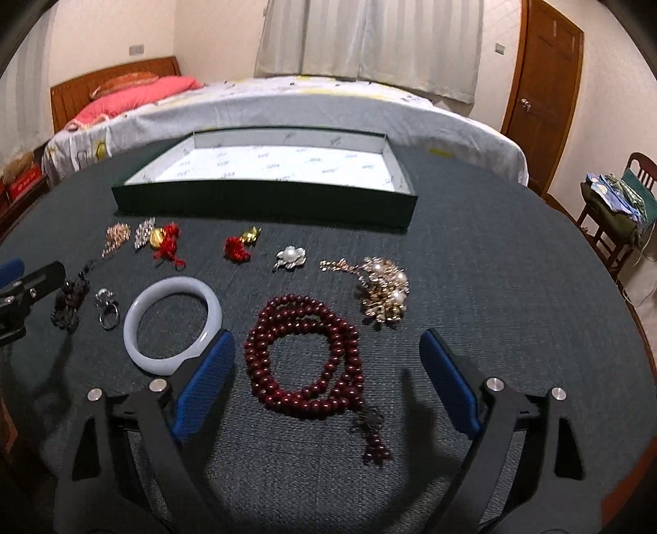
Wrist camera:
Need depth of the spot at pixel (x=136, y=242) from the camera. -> The z-distance from the camera to the spot at pixel (x=136, y=242) is 17.5 centimetres.
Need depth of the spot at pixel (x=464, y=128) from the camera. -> The z-distance from the camera to the spot at pixel (x=464, y=128) is 47.4 centimetres.
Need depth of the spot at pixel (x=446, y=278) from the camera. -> The z-distance from the camera to the spot at pixel (x=446, y=278) is 17.8 centimetres.
